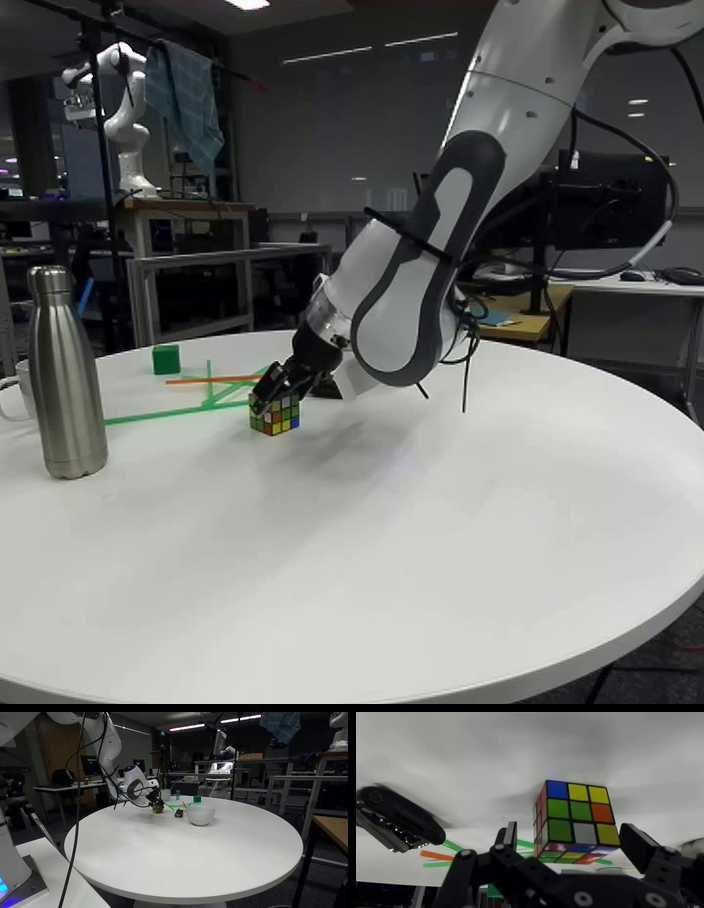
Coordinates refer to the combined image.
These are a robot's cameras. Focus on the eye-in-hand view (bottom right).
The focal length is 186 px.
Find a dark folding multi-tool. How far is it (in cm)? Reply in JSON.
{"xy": [405, 820], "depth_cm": 16.6}
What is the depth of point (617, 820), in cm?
21.4
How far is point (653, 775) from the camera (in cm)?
14.7
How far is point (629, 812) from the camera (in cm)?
19.8
